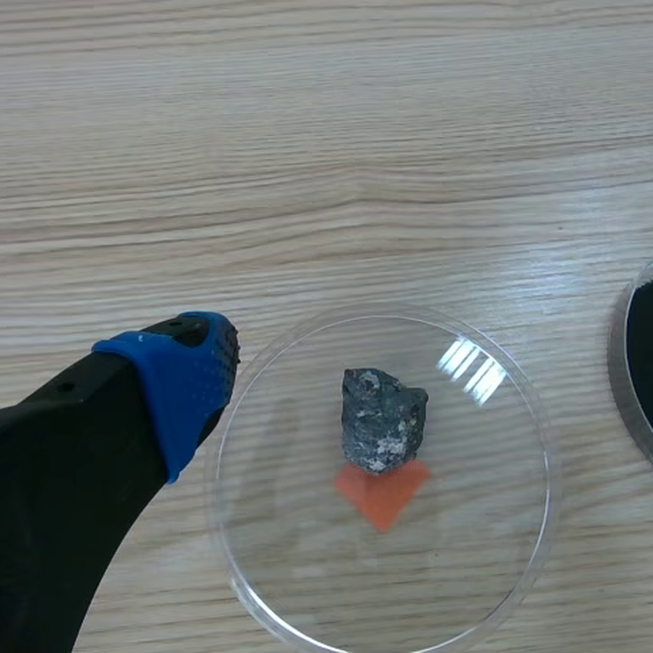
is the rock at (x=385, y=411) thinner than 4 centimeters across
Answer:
yes
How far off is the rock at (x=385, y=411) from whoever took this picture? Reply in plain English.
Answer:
The estimated depth of the rock at (x=385, y=411) from the camera is 5.4 inches.
